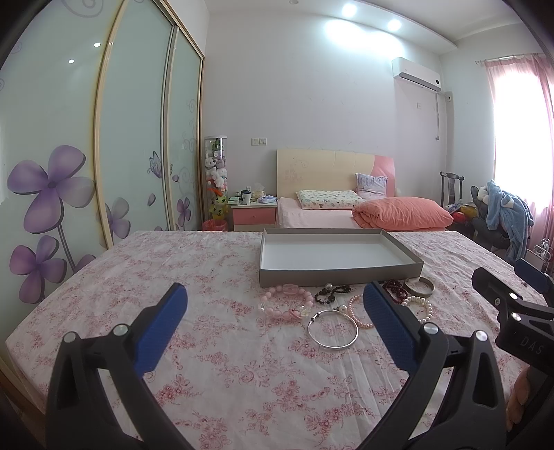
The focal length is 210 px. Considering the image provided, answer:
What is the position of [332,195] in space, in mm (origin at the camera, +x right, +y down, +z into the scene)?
(581, -321, 2150)

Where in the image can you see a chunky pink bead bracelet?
(285, 300)

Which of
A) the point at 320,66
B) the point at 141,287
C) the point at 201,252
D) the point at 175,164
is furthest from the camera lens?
the point at 320,66

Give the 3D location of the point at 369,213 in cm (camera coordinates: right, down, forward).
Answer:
(66.4, -9.1, 140.7)

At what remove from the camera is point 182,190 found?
1797mm

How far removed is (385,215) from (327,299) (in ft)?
3.72

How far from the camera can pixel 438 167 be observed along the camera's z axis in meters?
2.38

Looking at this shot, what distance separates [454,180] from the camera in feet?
6.59

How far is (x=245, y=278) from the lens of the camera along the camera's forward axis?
1.231 feet

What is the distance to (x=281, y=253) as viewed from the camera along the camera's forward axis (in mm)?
467

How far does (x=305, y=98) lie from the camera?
2097mm

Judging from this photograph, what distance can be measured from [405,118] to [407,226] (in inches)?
75.08

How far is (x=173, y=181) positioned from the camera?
63.43 inches

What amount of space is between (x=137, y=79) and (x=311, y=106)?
6.028ft

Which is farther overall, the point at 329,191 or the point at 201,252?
the point at 329,191

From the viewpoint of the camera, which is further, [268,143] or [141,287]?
[268,143]

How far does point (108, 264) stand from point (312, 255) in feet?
1.56

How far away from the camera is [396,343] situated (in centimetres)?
6.8
